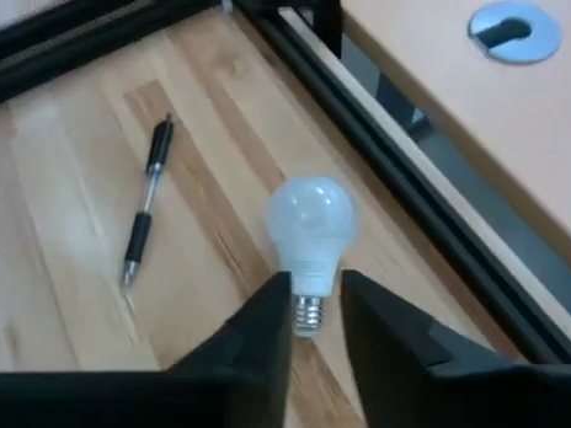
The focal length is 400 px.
(1) From the camera's view, compared with the pen near column 164, row 129, is the lightbulb near column 311, row 210 right or left?
Solution: right
(2) In the frame, which way do you look from the pen near column 164, row 129 to find the lightbulb near column 311, row 210: down or up?
Solution: down
(3) Would the fingertips overshoot the level of the pen near column 164, row 129 were the gripper moved 0.5 m forward along its axis?
Solution: Yes
